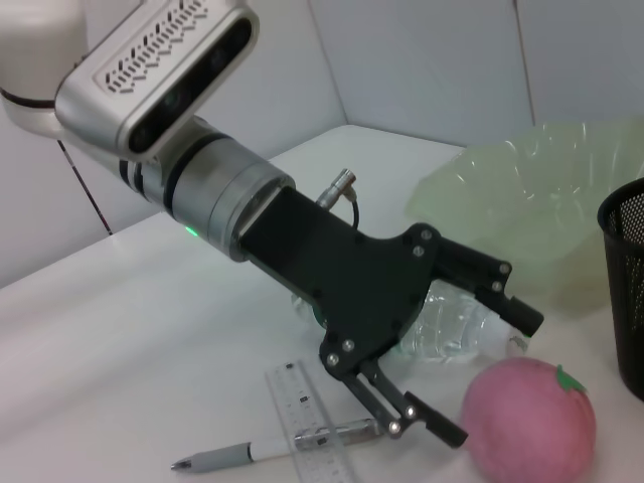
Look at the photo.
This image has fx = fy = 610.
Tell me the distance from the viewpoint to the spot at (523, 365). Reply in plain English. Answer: The camera sees the spot at (523, 365) at a depth of 12.1 in.
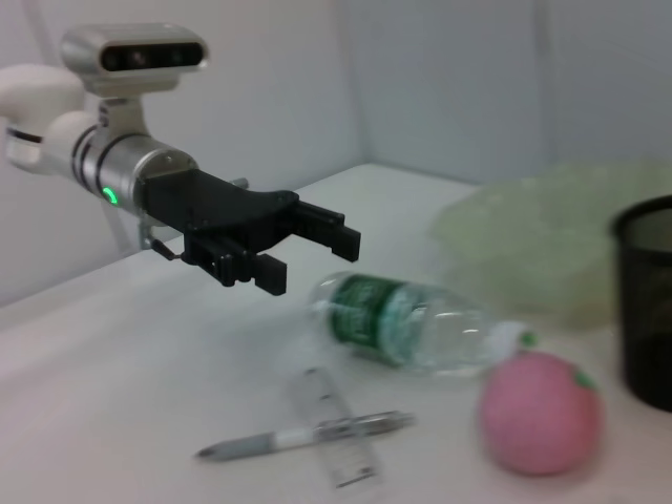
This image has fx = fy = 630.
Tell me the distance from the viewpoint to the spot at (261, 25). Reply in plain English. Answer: The camera sees the spot at (261, 25) at a depth of 34.7 in.
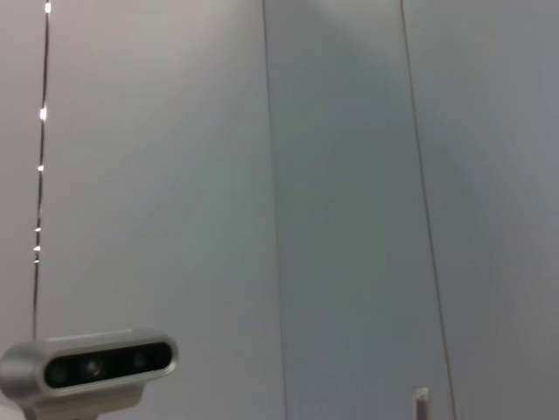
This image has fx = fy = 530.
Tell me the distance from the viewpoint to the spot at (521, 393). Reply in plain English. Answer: The camera sees the spot at (521, 393) at a depth of 20.1 in.
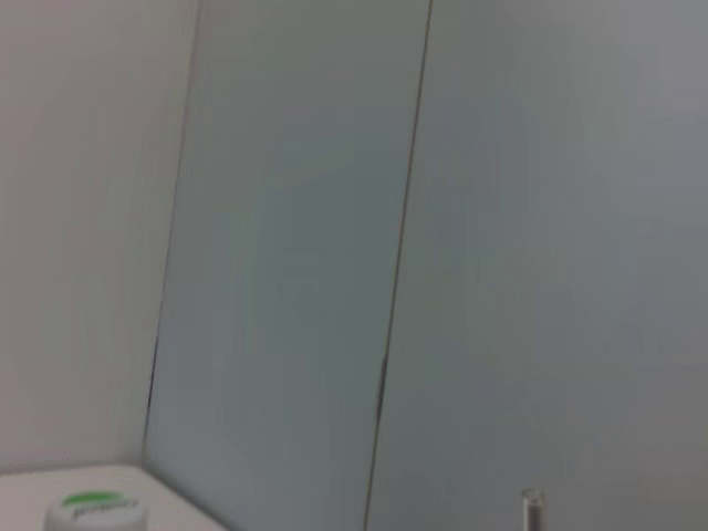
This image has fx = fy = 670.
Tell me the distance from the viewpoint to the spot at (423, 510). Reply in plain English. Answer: The camera sees the spot at (423, 510) at a depth of 18.4 in.
